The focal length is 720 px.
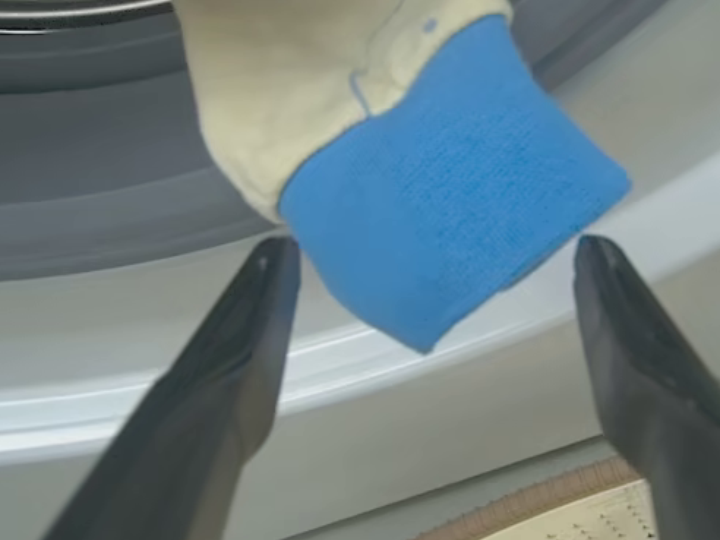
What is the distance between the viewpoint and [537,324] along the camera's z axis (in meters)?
0.236

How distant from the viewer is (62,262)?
0.604ft

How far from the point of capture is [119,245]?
18.3cm

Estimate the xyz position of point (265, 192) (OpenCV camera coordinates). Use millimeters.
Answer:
(-21, -17, 162)

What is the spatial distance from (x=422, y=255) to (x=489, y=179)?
2.0 centimetres

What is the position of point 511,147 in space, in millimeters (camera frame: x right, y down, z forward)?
(30, -24, 139)

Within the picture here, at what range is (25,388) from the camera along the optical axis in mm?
240

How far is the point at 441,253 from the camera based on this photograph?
144 mm

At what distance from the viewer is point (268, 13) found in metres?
0.171

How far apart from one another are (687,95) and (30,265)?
6.45 inches

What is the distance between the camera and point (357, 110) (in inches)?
6.02

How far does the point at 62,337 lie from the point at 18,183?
2.28 inches

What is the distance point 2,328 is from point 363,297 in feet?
0.367

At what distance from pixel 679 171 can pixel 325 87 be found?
0.341 ft

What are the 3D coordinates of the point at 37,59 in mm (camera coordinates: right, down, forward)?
(-95, -62, 214)

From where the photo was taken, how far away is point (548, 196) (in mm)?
136

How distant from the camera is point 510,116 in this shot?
13.9 cm
